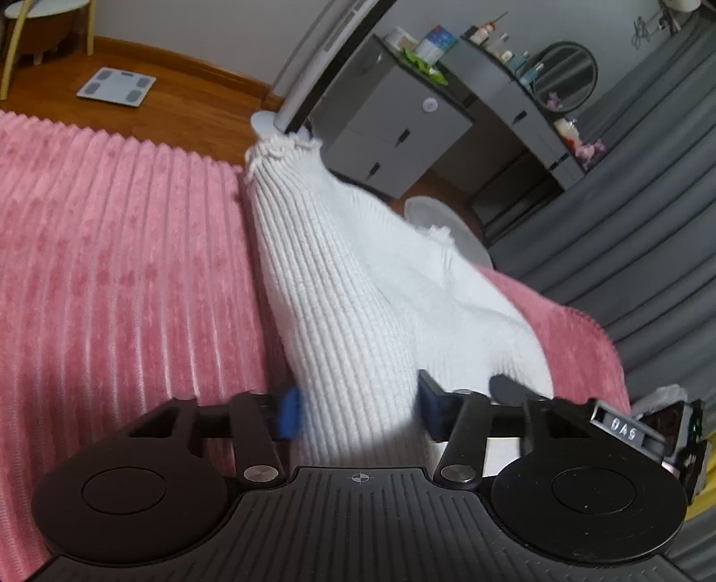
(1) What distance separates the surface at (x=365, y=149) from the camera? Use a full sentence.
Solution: The range from the camera to the surface at (x=365, y=149) is 111.8 cm.
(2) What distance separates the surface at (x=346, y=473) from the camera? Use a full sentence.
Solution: The range from the camera to the surface at (x=346, y=473) is 6.3 cm.
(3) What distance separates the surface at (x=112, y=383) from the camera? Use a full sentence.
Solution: The range from the camera to the surface at (x=112, y=383) is 10.4 cm.
